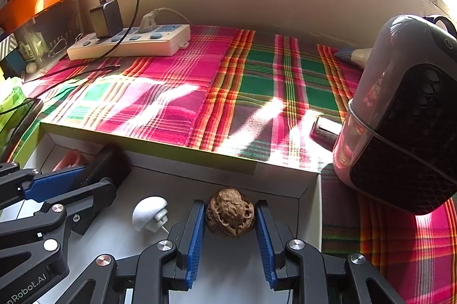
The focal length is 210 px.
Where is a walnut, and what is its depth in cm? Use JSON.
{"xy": [230, 216], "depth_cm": 10.5}
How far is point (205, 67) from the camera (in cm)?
24.1
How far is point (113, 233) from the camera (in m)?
0.118
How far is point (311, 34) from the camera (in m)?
0.330
